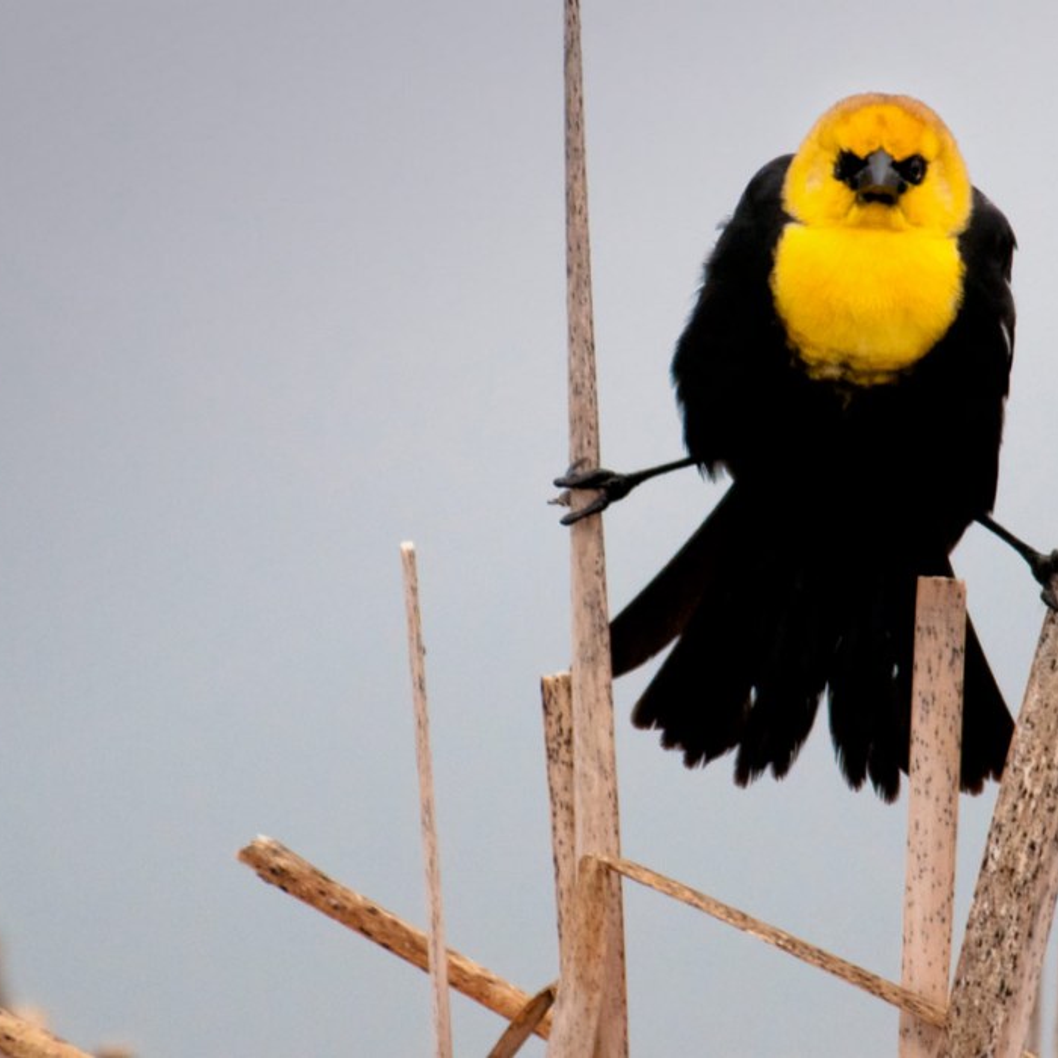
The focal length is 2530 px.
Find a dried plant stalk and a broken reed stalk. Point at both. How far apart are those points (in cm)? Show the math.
Dried plant stalk: pixel (380, 927), depth: about 62.9 cm
Broken reed stalk: pixel (780, 939), depth: about 57.7 cm
Offset in the image plane: about 9.5 cm
Depth offset = 62.9 - 57.7 = 5.2 cm
Total distance = sqrt(offset in the image plane^2 + depth offset^2) = sqrt(9.5^2 + 5.2^2) = 10.8 cm
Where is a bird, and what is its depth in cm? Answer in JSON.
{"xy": [833, 455], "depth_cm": 68.9}
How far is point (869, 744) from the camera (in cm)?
71.5
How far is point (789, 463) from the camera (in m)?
0.70
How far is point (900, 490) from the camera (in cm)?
69.7
